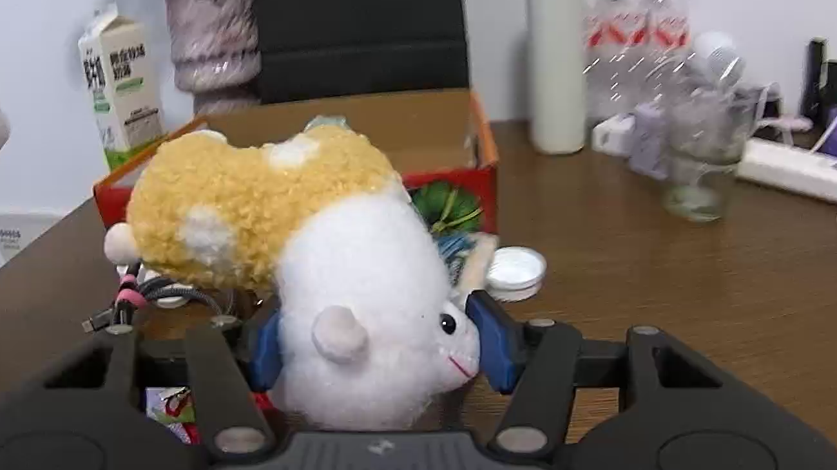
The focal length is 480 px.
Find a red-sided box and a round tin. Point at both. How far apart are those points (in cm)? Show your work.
Red-sided box: pixel (459, 186), depth ≈ 30.9 cm
Round tin: pixel (517, 266), depth ≈ 29.0 cm
Difference across the image ≈ 6.1 cm
Depth difference = 30.9 - 29.0 = 1.9 cm
Straight-line distance = √(difference across the image² + depth difference²) = √(6.1² + 1.9²) = 6.4 cm
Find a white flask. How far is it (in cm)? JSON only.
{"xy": [556, 51], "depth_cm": 45.9}
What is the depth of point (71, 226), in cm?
46.7
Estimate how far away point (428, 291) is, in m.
0.116
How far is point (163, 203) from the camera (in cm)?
13.4
